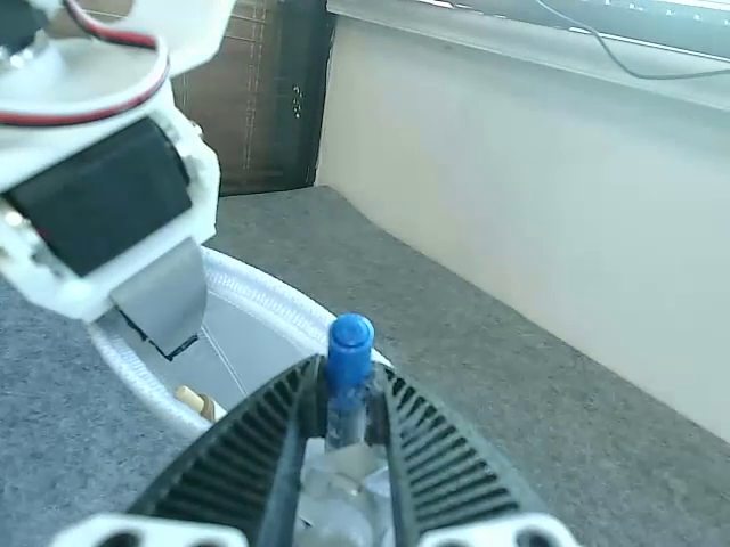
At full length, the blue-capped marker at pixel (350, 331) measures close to 31 mm.
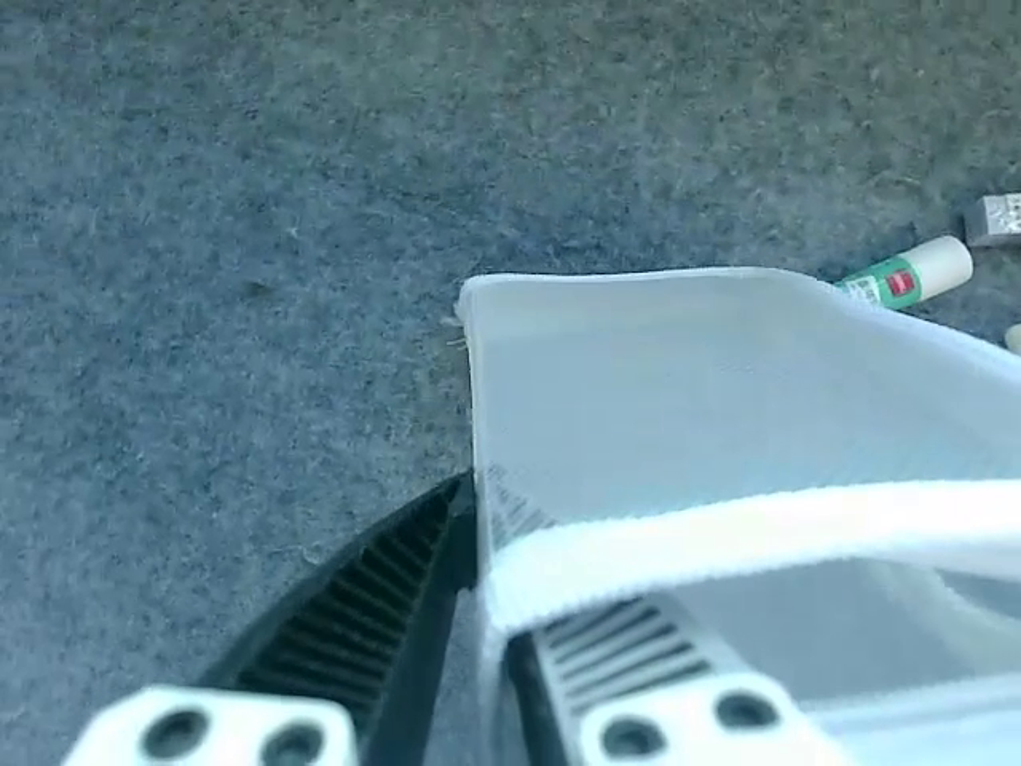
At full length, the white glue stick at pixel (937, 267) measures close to 47 mm.
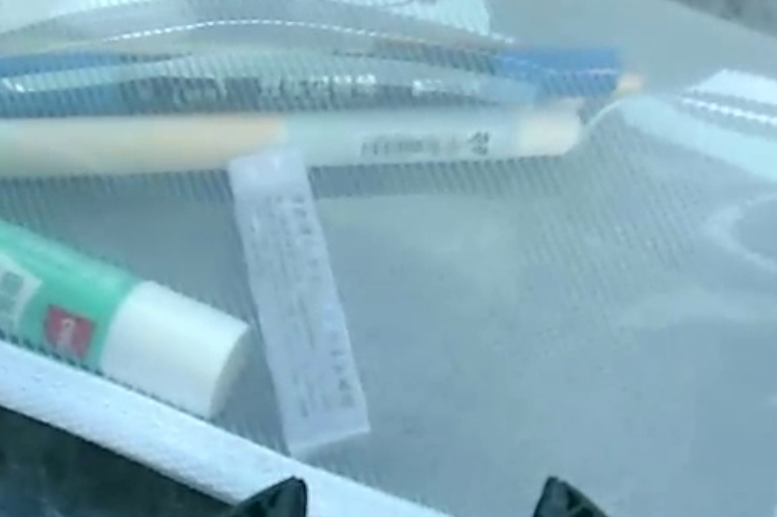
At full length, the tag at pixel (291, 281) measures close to 67 mm.
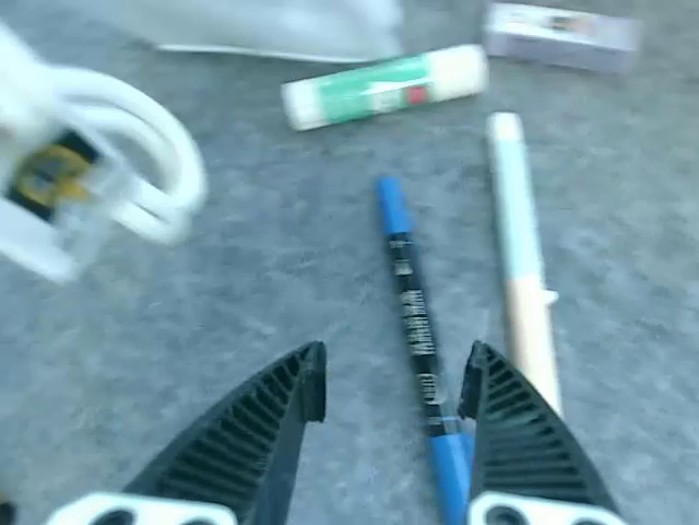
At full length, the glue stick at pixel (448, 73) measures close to 87 mm.
